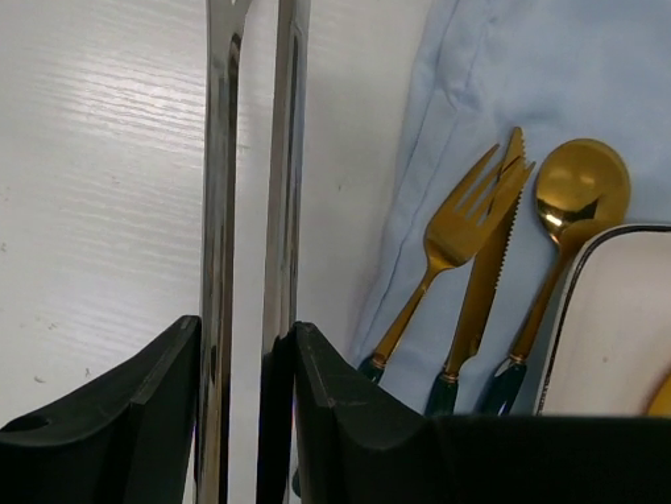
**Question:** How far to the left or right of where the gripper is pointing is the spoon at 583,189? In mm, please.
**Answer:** right 142 millimetres

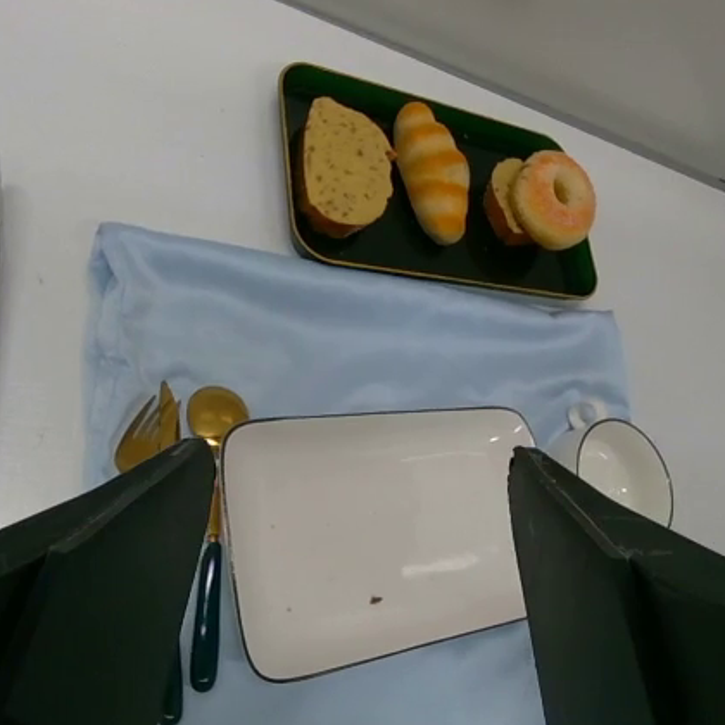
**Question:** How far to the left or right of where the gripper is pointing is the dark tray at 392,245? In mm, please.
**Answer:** right 11 millimetres

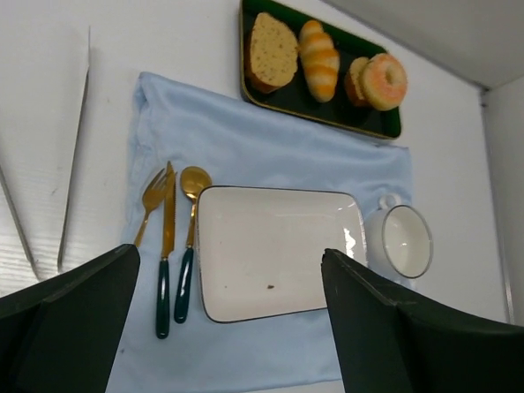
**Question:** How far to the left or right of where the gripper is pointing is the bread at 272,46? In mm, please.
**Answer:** right 45 millimetres

